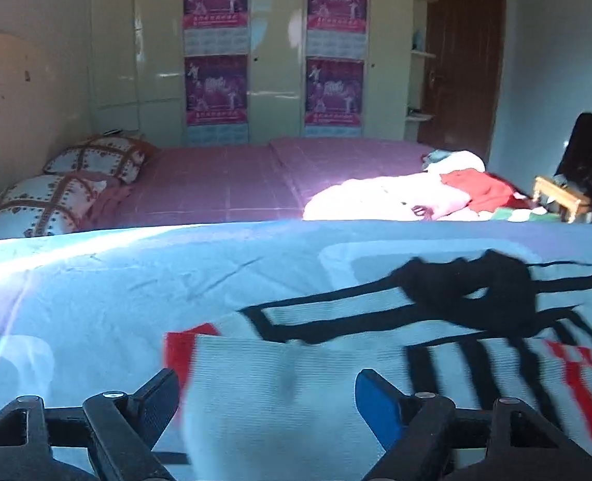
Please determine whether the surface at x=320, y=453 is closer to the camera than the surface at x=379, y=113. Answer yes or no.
Yes
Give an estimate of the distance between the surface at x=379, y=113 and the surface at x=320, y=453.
2.61 m
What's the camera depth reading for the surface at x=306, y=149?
1.72 m
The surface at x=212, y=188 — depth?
1.36 m
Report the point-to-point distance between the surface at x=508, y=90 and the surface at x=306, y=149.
2.54 m
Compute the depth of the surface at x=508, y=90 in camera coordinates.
3.03 m
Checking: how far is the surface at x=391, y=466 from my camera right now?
0.07 m
